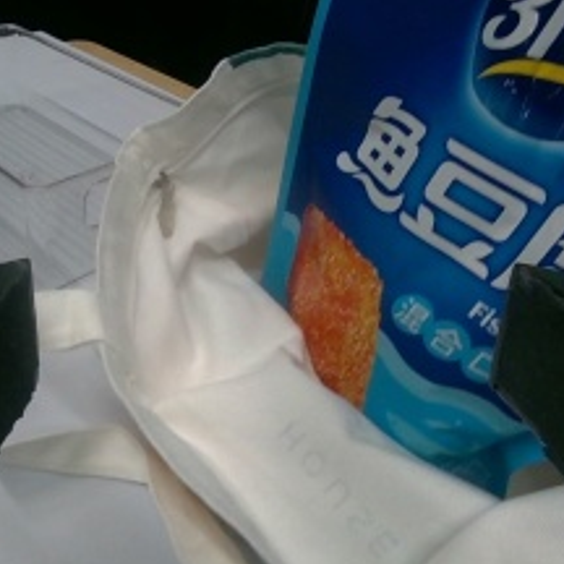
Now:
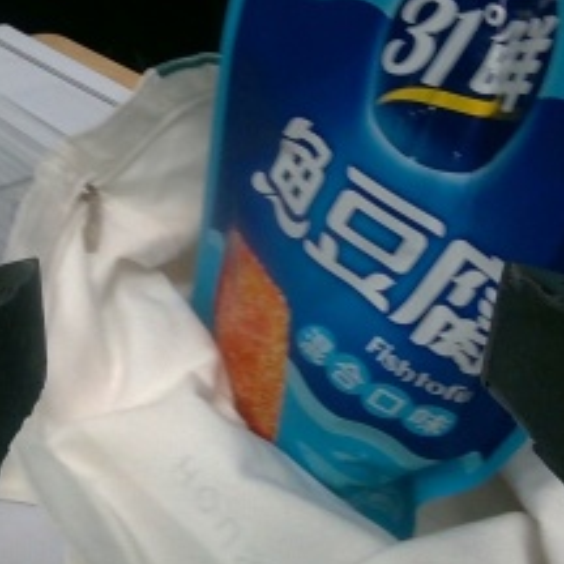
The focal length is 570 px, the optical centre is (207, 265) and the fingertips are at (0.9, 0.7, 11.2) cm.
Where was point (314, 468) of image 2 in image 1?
[404, 438]
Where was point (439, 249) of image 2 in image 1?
[542, 215]
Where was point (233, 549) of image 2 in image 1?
[344, 510]
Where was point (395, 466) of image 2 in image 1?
[490, 432]
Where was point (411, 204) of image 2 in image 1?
[512, 173]
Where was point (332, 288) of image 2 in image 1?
[429, 258]
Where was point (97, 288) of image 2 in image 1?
[176, 271]
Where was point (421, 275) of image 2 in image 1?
[525, 241]
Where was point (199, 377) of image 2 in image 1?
[289, 351]
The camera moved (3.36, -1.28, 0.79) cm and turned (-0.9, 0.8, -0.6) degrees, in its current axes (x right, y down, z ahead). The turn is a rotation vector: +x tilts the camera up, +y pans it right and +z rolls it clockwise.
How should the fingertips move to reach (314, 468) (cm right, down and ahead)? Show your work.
Match in image 1: (404, 438)
Lens distortion: small
With the camera's turn undone = (404, 438) rotated by (0.9, -0.8, 0.6) degrees = (392, 429)
Shift in x = 392 − 314 = 78 px
Pixels from centre = 392 − 207 = 185 px
Depth = (focal length × move right − pixels from centre × move ahead) / shift = (570 × 3.36 − 185 × 0.79) / 78 = (1915.2 − 146.15) / 78 = 1769.05 / 78 = 22.7 cm
Right of the camera = (x − centre x) × depth / focal length = (314 − 207) × 22.7 / 570 = 4.3 cm
Down from the camera = (y − centre y) × depth / focal length = (468 − 265) × 22.7 / 570 = 8.1 cm
Offset = (right, down, depth) − fingertips = (4.3, 8.1, 22.7) − (0.9, 0.7, 11.2) = (3.4, 7.4, 11.5) cm
If I closed now, would that point be between the fingertips? no
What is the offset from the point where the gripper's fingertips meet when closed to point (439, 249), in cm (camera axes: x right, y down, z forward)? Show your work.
Match in image 1: (542, 215)
Lens distortion: small
With the camera's turn undone = (542, 215) rotated by (0.9, -0.8, 0.6) degrees = (532, 210)
Shift in x = 532 − 439 = 93 px
Pixels from centre = 532 − 207 = 325 px
Depth = (focal length × move right − pixels from centre × move ahead) / shift = (570 × 3.36 − 325 × 0.79) / 93 = (1915.2 − 256.75) / 93 = 1658.45 / 93 = 17.8 cm
Right of the camera = (x − centre x) × depth / focal length = (439 − 207) × 17.8 / 570 = 7.2 cm
Down from the camera = (y − centre y) × depth / focal length = (249 − 265) × 17.8 / 570 = -0.5 cm
Offset = (right, down, depth) − fingertips = (7.2, -0.5, 17.8) − (0.9, 0.7, 11.2) = (6.3, -1.2, 6.6) cm
If I closed now, would that point be between the fingertips? no
